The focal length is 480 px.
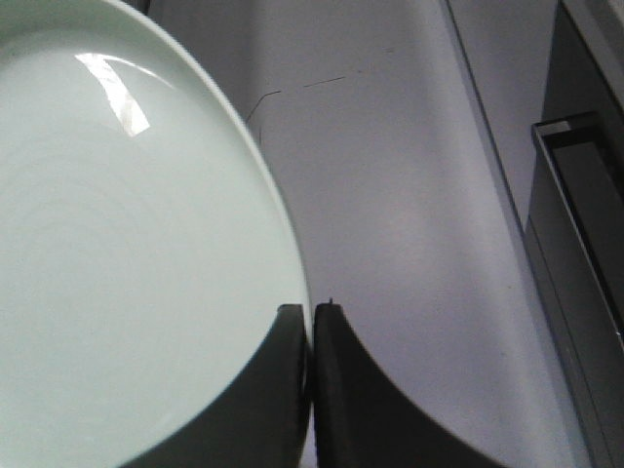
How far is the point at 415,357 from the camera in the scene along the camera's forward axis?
1.19 m

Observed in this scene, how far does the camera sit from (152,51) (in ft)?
0.50

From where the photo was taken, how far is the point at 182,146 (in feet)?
0.52

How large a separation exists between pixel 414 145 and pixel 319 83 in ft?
1.34

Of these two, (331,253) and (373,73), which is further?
(373,73)

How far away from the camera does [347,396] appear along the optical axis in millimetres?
77

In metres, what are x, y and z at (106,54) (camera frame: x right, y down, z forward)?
(-0.067, -0.054, 0.160)

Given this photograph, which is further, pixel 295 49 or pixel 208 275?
pixel 295 49

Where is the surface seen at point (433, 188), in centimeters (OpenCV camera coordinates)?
(34.8, -8.2, 136.1)

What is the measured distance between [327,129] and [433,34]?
18.66 inches

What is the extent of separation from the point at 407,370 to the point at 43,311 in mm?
1110

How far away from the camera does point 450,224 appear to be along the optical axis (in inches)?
48.82

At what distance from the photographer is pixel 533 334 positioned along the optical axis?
111.6 cm

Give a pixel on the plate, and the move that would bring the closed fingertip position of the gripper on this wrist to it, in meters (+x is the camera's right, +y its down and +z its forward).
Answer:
[127,263], offset (-0.062, -0.014, 0.042)

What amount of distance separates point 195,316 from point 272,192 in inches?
1.92

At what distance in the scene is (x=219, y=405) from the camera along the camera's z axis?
73 mm

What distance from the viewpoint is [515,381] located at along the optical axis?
1062mm

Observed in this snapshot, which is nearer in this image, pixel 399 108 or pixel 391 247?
pixel 391 247
